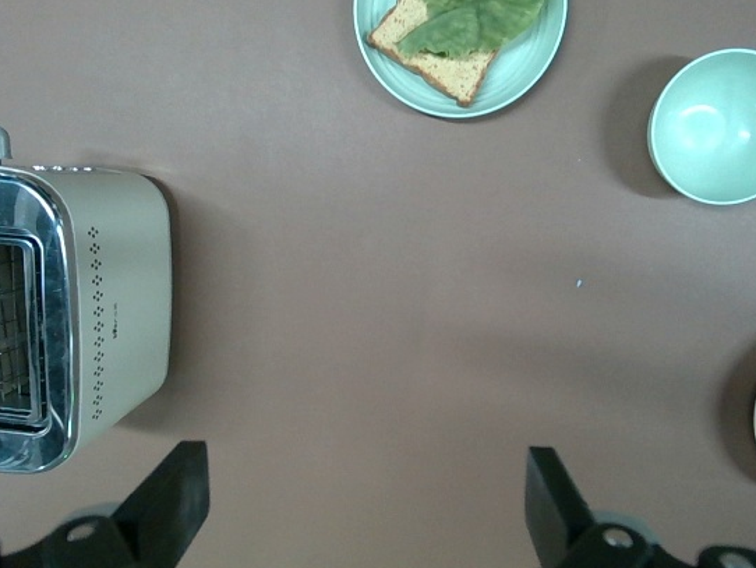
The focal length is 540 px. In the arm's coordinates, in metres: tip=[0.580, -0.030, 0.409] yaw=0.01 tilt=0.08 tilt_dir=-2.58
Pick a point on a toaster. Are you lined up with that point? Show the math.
Toaster: at (60, 250)
Spot straight below the gripper: (418, 279)
Offset right in the image ~ -0.263 m
Offset up in the image ~ 0.053 m
Image right, in the arm's axes = (cos(yaw), sin(yaw)) = (cos(0.01), sin(0.01)) = (1.000, 0.010)
Image up, in the arm's axes = (-sin(yaw), cos(yaw)) = (-0.010, 1.000)
Move = offset right * image right + offset up * image up = -0.263 * (1.000, 0.010) + 0.053 * (-0.010, 1.000) = (-0.264, 0.050) m
Goal = tip + move = (0.580, -0.030) + (-0.264, 0.050) = (0.316, 0.020) m
Length of the move = sqrt((-0.264)**2 + 0.050**2) = 0.269 m
Lined up (within 0.02 m)? 0.269 >= 0.02, so no
